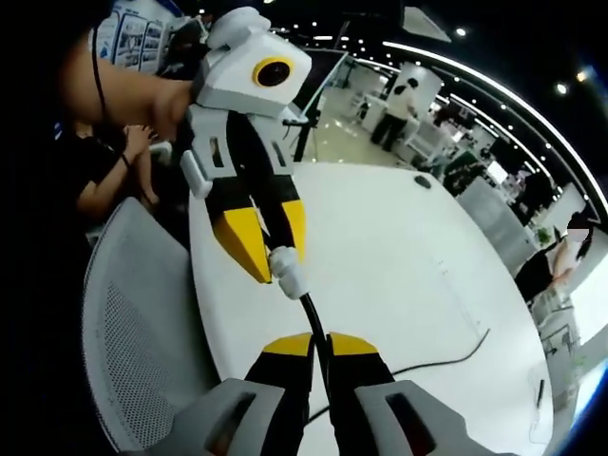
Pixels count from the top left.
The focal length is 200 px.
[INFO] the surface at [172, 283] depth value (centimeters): 25.5
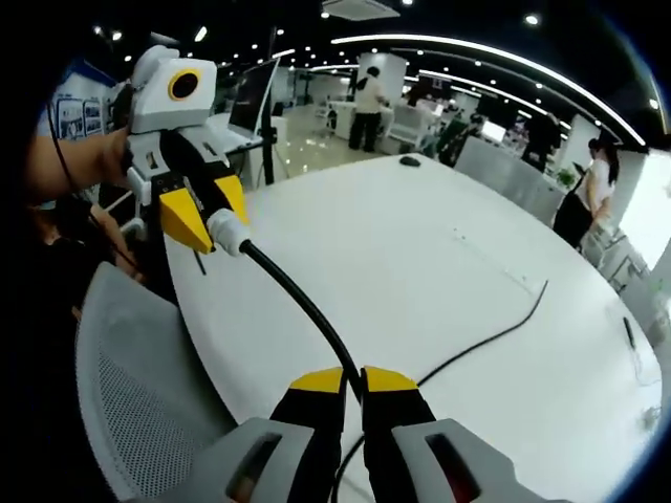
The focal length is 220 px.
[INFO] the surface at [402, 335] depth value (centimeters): 30.9
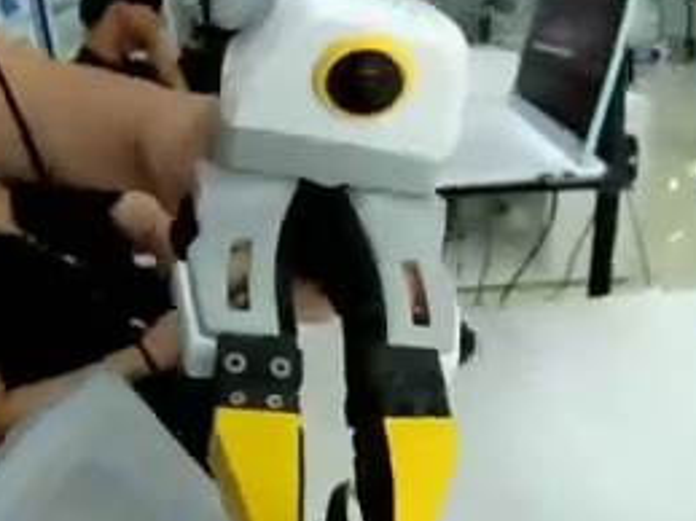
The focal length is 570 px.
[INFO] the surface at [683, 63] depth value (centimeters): 468.3
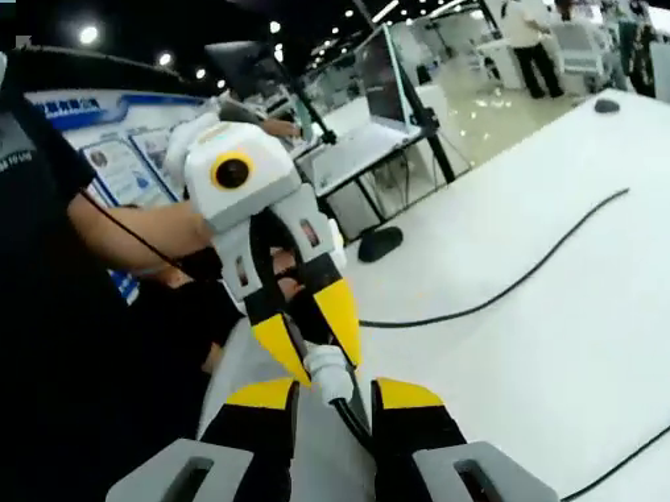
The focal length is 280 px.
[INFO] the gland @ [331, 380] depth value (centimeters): 12.6
